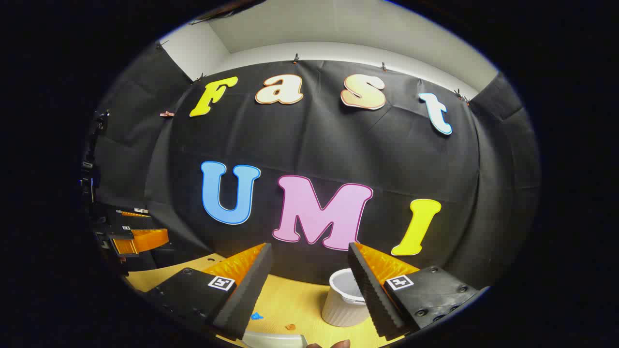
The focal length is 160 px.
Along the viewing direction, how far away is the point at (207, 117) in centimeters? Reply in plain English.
Maybe 60.7 cm.
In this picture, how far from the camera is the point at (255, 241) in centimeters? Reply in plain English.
Approximately 61.8 cm.
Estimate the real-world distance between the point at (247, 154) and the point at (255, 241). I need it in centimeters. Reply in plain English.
About 43.8 cm, straight-line.
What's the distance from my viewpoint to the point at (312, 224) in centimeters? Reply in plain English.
56.6 cm, roughly.
